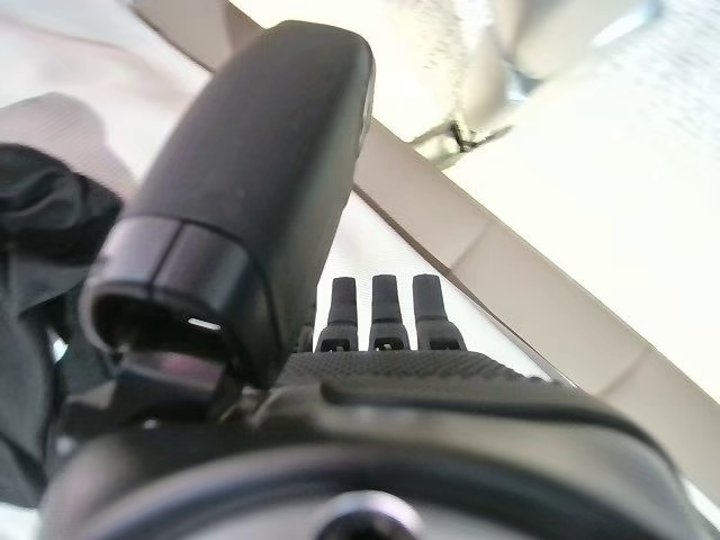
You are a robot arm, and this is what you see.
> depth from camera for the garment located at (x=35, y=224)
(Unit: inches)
about 8.4 inches
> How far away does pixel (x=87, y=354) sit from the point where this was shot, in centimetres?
about 21.8 centimetres
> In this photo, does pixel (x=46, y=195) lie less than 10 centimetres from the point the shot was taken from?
no
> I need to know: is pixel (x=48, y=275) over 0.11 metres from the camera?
yes
